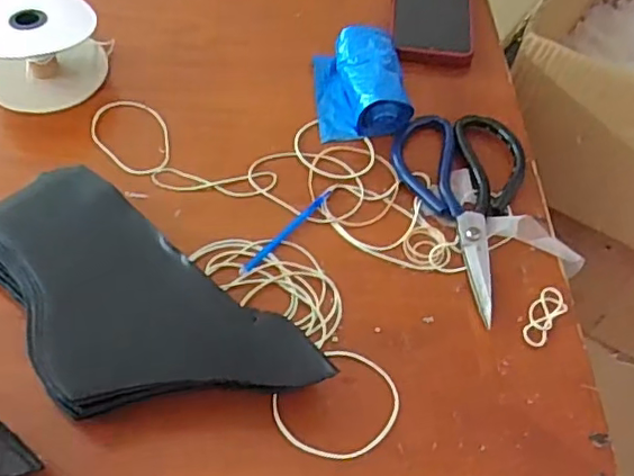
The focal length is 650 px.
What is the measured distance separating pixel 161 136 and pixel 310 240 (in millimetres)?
161

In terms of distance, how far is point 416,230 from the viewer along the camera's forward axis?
0.490m

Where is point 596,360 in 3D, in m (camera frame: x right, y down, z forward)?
(0.412, 0.181, 0.935)

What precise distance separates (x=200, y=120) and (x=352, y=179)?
141 millimetres

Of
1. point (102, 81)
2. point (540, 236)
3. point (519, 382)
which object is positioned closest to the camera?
point (519, 382)

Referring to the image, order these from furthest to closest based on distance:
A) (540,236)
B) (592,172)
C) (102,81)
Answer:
(592,172) > (102,81) > (540,236)

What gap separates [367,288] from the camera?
45.7 cm

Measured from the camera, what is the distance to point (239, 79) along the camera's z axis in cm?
58.2

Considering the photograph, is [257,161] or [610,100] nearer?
[257,161]

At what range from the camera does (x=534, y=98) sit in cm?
64.3

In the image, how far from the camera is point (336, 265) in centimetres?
46.8

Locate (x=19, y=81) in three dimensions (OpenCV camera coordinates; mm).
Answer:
(-253, -133, 565)

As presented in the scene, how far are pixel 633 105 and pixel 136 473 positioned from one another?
52.7 centimetres

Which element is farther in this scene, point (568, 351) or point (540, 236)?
point (540, 236)

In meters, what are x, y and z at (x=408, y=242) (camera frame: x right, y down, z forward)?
(0.069, 0.003, 0.480)

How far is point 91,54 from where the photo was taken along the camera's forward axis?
1.923ft

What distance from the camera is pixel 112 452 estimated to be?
38.9 cm

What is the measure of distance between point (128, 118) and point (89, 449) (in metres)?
0.277

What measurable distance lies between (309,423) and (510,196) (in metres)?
0.239

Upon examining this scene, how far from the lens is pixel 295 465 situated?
0.384 metres

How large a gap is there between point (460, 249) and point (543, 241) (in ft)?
0.219

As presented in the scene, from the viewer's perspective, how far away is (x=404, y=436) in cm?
39.6

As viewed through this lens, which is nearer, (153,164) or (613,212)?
(153,164)
